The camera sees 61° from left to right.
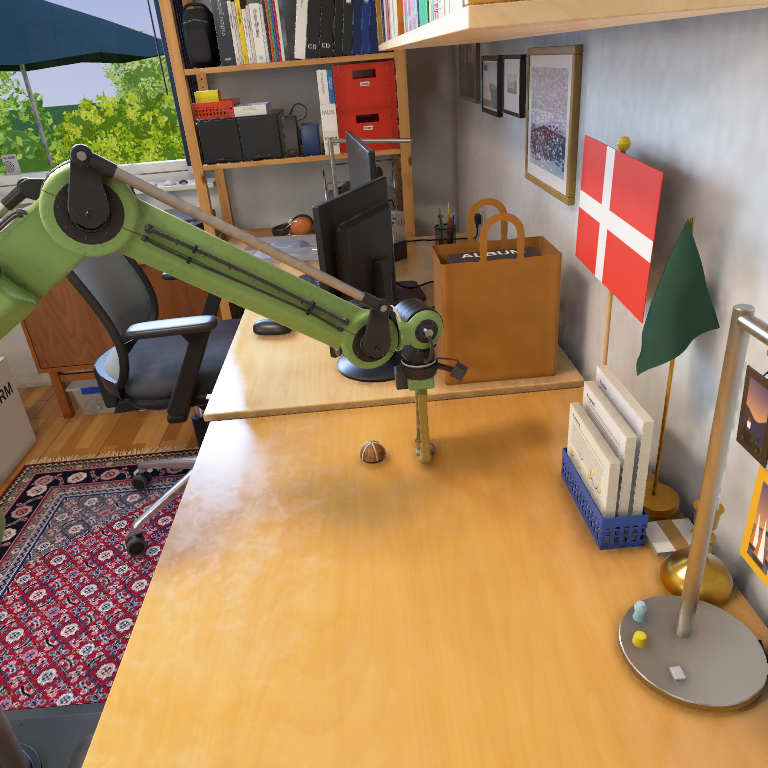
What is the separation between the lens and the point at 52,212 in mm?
824

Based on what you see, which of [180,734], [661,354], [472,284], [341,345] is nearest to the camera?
[180,734]

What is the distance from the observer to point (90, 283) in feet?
6.32

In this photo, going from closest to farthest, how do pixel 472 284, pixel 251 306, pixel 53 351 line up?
pixel 251 306, pixel 472 284, pixel 53 351

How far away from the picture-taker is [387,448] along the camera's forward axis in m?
1.29

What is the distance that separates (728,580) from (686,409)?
0.882 feet

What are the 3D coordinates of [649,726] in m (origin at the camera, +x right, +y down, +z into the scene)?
(0.301, 0.388, 0.732)

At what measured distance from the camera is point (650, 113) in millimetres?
1057

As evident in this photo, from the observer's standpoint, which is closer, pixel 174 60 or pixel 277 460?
pixel 277 460

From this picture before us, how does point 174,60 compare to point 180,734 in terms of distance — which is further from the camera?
point 174,60

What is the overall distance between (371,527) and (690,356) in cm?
57.5

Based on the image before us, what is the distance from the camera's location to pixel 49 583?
2076 mm

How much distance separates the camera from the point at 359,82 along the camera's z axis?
2.48 m

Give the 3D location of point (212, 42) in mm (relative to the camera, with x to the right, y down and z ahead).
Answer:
(-644, -1282, 2424)

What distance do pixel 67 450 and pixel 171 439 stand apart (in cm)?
45.3

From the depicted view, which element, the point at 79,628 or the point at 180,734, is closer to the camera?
the point at 180,734

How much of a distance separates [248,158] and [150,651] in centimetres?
213.3

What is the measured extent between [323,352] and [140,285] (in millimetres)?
902

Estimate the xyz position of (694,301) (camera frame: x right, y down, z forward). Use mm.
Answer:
(432, -115, 898)

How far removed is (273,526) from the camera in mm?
1100

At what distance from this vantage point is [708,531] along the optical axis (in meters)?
0.74

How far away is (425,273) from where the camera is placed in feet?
7.38

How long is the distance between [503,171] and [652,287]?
3.823 ft
